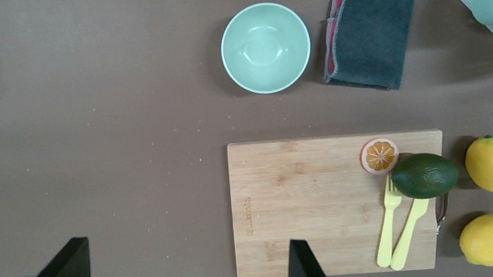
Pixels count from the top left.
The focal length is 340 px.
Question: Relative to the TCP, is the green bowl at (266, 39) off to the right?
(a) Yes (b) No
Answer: (a)

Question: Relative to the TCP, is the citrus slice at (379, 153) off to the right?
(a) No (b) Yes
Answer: (b)

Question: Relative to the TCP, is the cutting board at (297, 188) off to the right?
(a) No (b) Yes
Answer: (b)

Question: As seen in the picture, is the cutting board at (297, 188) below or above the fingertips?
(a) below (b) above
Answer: (b)

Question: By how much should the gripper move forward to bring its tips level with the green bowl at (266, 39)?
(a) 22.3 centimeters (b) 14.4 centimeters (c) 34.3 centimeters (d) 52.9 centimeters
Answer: (c)

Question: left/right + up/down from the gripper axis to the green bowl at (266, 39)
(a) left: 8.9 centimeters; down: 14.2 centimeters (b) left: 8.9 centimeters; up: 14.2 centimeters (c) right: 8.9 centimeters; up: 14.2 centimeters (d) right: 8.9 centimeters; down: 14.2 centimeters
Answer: (c)

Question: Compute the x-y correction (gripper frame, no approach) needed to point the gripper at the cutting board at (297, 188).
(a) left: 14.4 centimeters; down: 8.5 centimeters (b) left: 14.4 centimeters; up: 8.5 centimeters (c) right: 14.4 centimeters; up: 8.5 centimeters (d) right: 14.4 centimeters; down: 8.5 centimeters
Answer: (d)

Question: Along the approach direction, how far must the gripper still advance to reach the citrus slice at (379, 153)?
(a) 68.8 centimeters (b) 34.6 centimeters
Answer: (b)

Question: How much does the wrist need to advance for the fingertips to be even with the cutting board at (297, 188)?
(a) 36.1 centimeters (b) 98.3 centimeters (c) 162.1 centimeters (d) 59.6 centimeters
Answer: (a)

